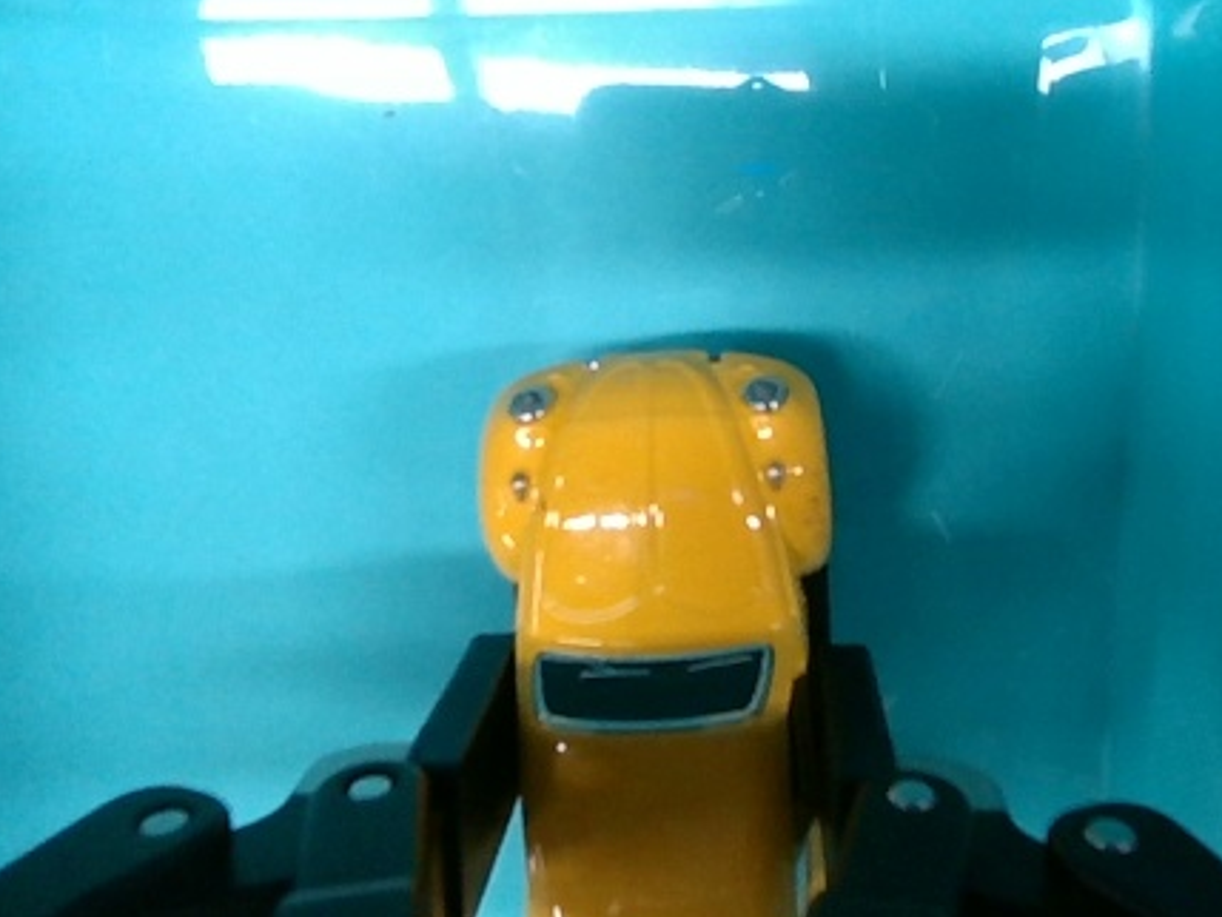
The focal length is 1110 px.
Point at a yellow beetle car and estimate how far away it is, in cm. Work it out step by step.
Pixel: (656, 485)
Edges: (519, 673), (799, 673)
Size in pixels = 799 − 519 = 280 px
Real size ≈ 3.6 cm
Depth = focal length × real size ÷ size in pixels = 1110 × 3.6 ÷ 280 = 14.3 cm
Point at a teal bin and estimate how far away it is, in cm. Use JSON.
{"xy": [1092, 49], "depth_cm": 17.3}
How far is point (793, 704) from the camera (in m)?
0.14
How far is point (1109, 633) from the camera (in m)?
0.19
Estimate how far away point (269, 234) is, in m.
0.19
